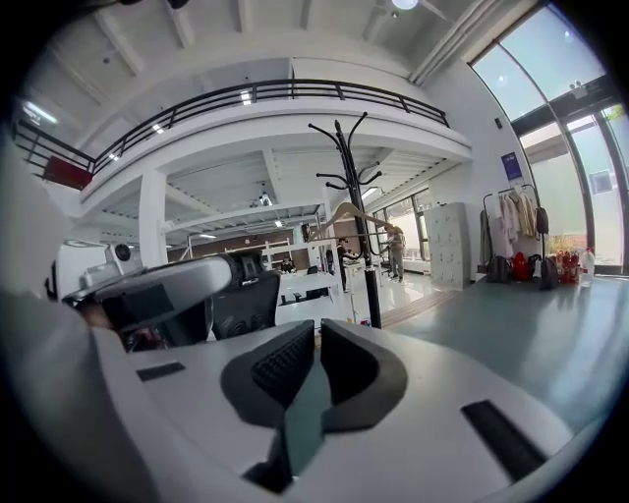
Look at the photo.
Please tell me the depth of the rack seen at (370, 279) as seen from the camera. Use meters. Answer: approx. 0.655 meters
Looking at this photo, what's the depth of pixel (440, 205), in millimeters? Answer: approx. 2586 millimeters
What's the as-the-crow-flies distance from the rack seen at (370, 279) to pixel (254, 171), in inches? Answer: approx. 108.4 inches
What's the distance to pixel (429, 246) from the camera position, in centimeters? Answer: approx. 305.2 centimeters
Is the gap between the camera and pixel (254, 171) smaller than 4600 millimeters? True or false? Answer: true
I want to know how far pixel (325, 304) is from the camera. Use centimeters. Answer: approx. 182.0 centimeters
